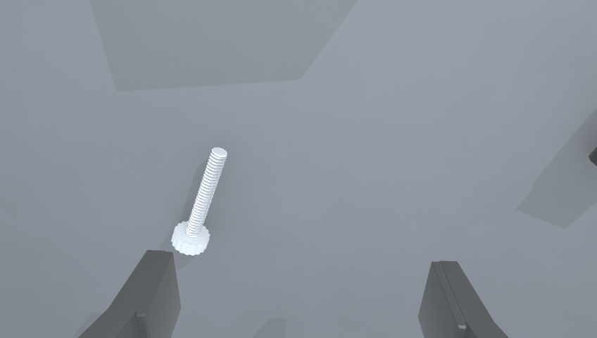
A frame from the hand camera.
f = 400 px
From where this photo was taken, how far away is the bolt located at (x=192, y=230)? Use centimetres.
15.9 cm

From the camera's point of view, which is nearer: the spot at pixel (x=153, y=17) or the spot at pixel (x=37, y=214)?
The spot at pixel (x=153, y=17)

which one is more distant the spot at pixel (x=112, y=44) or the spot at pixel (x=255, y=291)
The spot at pixel (x=255, y=291)

